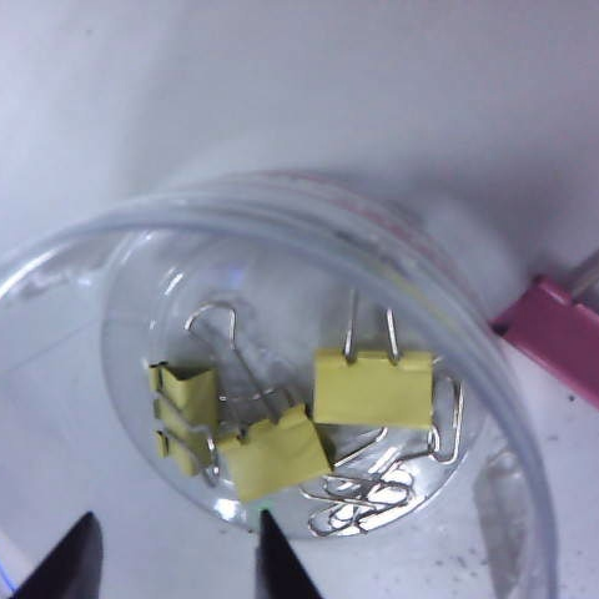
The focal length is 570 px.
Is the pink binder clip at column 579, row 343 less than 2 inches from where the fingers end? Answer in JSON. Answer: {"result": false}
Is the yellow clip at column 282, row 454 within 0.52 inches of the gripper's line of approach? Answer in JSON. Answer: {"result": false}
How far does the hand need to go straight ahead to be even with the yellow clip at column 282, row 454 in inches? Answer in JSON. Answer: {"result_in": 1.5}
